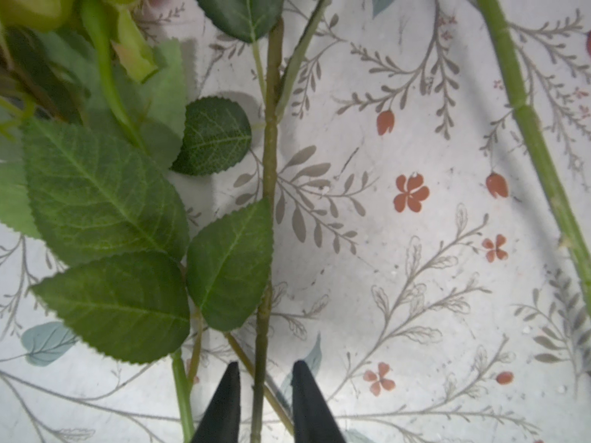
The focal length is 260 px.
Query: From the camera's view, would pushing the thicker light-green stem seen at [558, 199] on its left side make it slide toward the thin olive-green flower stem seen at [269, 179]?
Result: No
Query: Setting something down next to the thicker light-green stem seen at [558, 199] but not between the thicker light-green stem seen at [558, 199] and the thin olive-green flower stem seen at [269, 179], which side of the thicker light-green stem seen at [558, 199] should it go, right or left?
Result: Right
